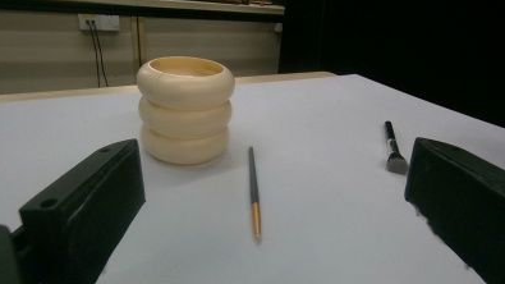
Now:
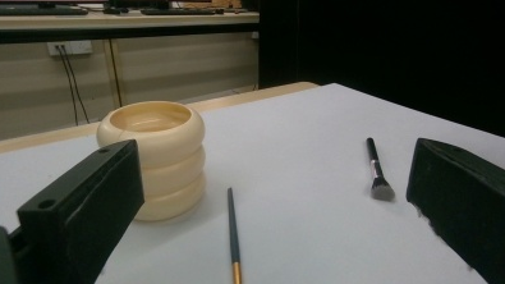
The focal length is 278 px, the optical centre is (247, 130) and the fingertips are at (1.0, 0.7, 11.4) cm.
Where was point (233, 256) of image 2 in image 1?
[253, 198]
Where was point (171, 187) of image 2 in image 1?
[198, 133]
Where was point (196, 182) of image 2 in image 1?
[220, 134]
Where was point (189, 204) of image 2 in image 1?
[212, 154]
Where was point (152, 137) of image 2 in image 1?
[187, 82]
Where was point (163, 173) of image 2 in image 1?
[191, 118]
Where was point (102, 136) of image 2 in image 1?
[142, 79]
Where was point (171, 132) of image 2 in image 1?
[205, 79]
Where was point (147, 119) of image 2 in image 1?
[182, 72]
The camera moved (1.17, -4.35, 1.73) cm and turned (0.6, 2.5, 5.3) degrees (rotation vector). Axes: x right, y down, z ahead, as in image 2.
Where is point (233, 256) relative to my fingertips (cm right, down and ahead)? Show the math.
Same point in image 1: (253, 198)
Lens distortion: small
Without the rotation = (253, 198) rotated by (-0.6, -2.5, -5.3) degrees = (247, 201)
Disparity in y = 201 − 256 = -55 px
Pixels from centre = 201 − 130 = 71 px
Depth = (focal length × move down − pixels from centre × move ahead) / disparity = (278 × (-4.35) − 71 × 1.73) / (-55) = (-1209.3 − 122.83) / (-55) = -1332.13 / (-55) = 24.2 cm
Right of the camera = (x − centre x) × depth / focal length = (233 − 247) × 24.2 / 278 = -1.2 cm
Down from the camera = (y − centre y) × depth / focal length = (256 − 130) × 24.2 / 278 = 11.0 cm
From the fingertips = (right, down, depth) − fingertips = (-1.2, 11.0, 24.2) − (1.0, 0.7, 11.4) = (-2.2, 10.3, 12.8) cm
Is that point where the fingertips would close? no
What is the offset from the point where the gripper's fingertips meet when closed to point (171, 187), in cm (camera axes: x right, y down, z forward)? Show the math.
Same point in image 1: (198, 133)
Lens distortion: small
Without the rotation = (198, 133) rotated by (-0.6, -2.5, -5.3) degrees = (186, 141)
Disparity in y = 141 − 187 = -46 px
Pixels from centre = 141 − 130 = 11 px
Depth = (focal length × move down − pixels from centre × move ahead) / disparity = (278 × (-4.35) − 11 × 1.73) / (-46) = (-1209.3 − 19.03) / (-46) = -1228.33 / (-46) = 26.7 cm
Right of the camera = (x − centre x) × depth / focal length = (171 − 247) × 26.7 / 278 = -7.3 cm
Down from the camera = (y − centre y) × depth / focal length = (187 − 130) × 26.7 / 278 = 5.5 cm
From the fingertips = (right, down, depth) − fingertips = (-7.3, 5.5, 26.7) − (1.0, 0.7, 11.4) = (-8.3, 4.8, 15.3) cm
Is that point where the fingertips would close? no
